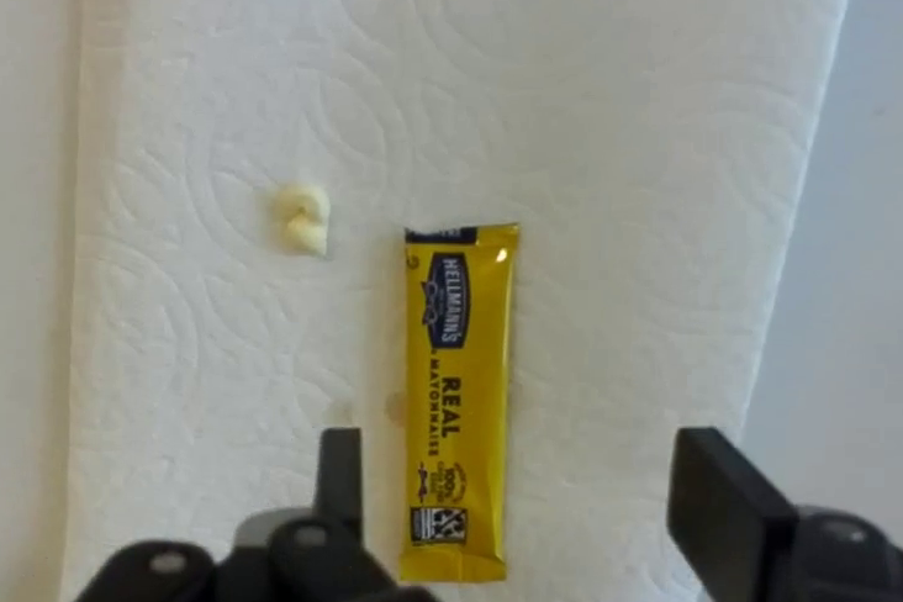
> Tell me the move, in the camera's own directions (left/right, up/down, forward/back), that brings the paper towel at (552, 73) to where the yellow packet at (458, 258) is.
Left 2.1 centimeters, then down 4.3 centimeters, then forward 1.4 centimeters.
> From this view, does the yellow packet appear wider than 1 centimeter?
Yes.
